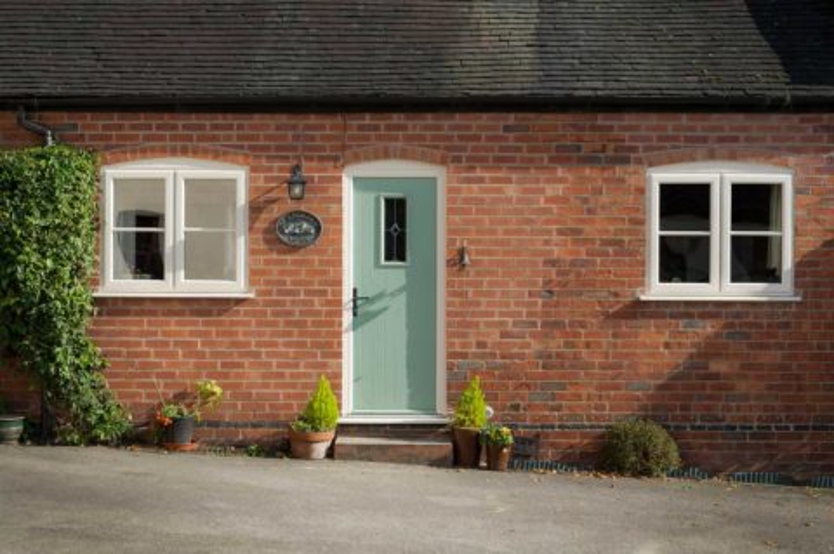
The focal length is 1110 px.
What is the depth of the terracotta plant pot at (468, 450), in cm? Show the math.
Edge pixels: (467, 428), (467, 468)
True size ~ 37.8 cm
Size in pixels = 468 - 428 = 40 px
Depth = focal length * true size / size in pixels = 1110 * 37.8 / 40 = 1049.0 cm
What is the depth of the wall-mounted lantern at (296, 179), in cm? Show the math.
Edge pixels: (297, 162), (297, 200)
True size ~ 36.6 cm
Size in pixels = 200 - 162 = 38 px
Depth = focal length * true size / size in pixels = 1110 * 36.6 / 38 = 1069.1 cm
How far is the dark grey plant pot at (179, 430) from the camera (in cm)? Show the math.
Edge pixels: (181, 416), (181, 445)
True size ~ 27.3 cm
Size in pixels = 445 - 416 = 29 px
Depth = focal length * true size / size in pixels = 1110 * 27.3 / 29 = 1044.9 cm
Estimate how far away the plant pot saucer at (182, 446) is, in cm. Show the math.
Edge pixels: (162, 446), (198, 445)
True size ~ 34.4 cm
Size in pixels = sqrt((198 - 162)**2 + (446 - 445)**2) = 36 px
Depth = focal length * true size / size in pixels = 1110 * 34.4 / 36 = 1060.7 cm
